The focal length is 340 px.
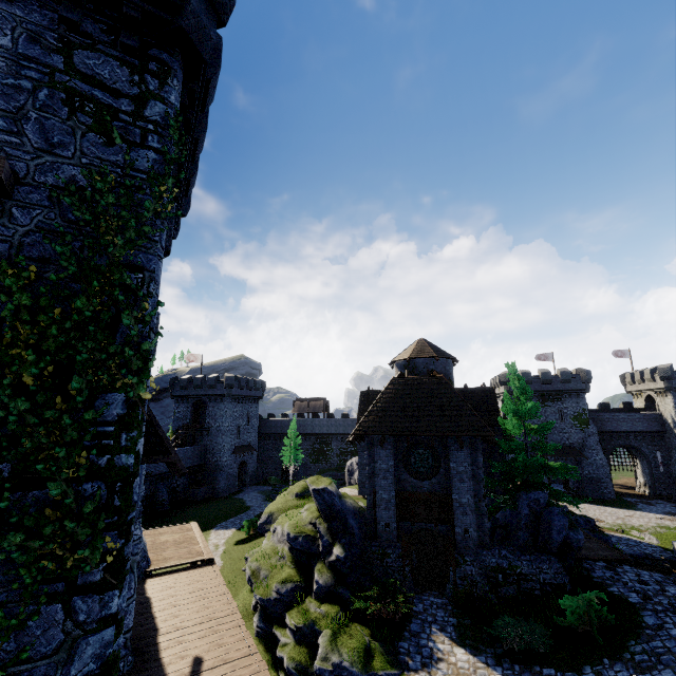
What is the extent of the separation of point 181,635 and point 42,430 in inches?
285

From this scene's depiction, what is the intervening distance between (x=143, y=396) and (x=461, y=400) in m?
16.0

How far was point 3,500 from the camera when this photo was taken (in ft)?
16.0

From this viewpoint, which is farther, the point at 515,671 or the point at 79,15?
the point at 515,671

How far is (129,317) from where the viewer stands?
245 inches

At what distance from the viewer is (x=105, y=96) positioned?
681 centimetres

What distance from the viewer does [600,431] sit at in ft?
161

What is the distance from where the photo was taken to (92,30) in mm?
6941

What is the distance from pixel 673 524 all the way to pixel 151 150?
165 feet

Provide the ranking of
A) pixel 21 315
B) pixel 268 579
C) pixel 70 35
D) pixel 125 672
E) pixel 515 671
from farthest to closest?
pixel 268 579
pixel 515 671
pixel 125 672
pixel 70 35
pixel 21 315

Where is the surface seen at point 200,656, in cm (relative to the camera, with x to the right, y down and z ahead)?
(-327, 754, 801)

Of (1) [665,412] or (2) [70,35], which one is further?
(1) [665,412]

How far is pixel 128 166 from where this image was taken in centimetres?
675

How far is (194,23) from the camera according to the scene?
7684 millimetres

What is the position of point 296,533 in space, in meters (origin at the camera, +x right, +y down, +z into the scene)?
(-2.20, 10.34, 17.84)

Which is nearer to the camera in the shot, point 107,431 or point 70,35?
point 107,431

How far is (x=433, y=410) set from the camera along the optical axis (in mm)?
18266

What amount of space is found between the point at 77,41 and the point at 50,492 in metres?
8.47

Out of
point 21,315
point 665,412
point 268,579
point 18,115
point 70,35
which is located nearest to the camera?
point 21,315

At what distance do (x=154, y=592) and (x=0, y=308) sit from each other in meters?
10.3

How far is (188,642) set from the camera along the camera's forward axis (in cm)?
850

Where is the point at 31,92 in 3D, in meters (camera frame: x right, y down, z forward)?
(-5.62, -4.50, 6.20)

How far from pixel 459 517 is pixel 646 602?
7.00m
